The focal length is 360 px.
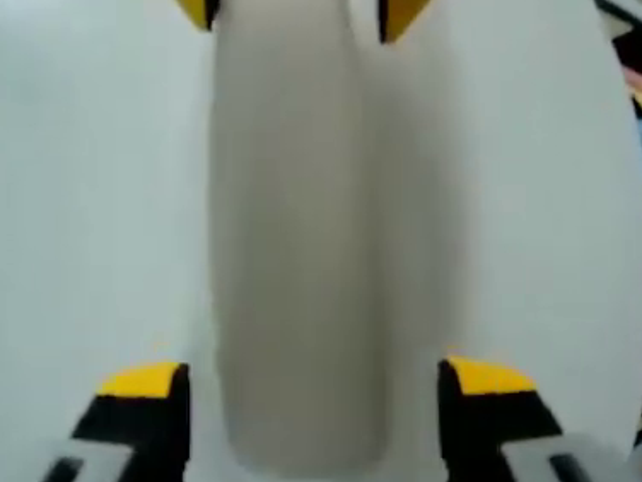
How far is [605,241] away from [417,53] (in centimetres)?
13.6

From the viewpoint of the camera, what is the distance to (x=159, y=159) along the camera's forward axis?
0.14 meters

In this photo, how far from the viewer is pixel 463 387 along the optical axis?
8.7 centimetres

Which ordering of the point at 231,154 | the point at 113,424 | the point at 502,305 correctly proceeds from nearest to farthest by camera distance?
the point at 113,424
the point at 231,154
the point at 502,305

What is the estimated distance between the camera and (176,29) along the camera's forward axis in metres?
0.15

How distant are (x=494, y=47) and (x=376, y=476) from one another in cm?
21.5

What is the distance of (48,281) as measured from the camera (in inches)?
5.45

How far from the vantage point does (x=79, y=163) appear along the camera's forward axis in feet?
0.47

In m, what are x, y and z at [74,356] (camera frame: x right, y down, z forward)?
(-0.117, 0.059, 0.135)

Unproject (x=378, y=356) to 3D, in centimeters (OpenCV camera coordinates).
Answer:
(2.2, 4.4, 13.0)

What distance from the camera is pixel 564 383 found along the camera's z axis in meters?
0.13

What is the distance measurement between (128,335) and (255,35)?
0.451 feet

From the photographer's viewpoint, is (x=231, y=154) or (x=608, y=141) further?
(x=608, y=141)

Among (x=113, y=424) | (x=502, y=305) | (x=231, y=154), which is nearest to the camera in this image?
(x=113, y=424)

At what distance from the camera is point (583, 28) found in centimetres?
15.4

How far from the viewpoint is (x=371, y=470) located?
0.13 m

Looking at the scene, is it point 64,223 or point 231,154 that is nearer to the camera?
point 231,154

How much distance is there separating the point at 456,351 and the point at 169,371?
0.11 meters

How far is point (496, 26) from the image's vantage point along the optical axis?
0.498ft

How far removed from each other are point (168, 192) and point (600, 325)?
218 mm

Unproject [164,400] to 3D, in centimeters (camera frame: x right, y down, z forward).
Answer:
(-4.2, 4.5, 8.4)

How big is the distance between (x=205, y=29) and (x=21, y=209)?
137 millimetres

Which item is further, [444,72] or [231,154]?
[444,72]
